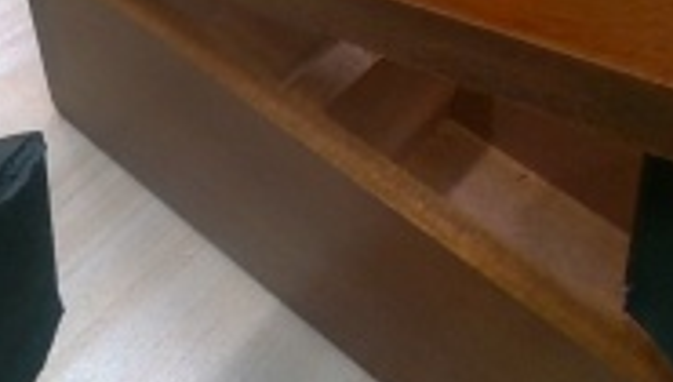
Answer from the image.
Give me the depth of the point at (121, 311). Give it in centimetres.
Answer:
Around 15.6 centimetres.
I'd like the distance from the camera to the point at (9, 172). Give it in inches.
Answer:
Roughly 3.2 inches.
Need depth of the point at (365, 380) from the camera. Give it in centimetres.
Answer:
About 15.4 centimetres from the camera.
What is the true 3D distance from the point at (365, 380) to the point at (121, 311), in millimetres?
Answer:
Around 49 millimetres, point to point.
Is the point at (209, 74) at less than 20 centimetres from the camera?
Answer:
Yes
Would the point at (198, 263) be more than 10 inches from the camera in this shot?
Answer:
No
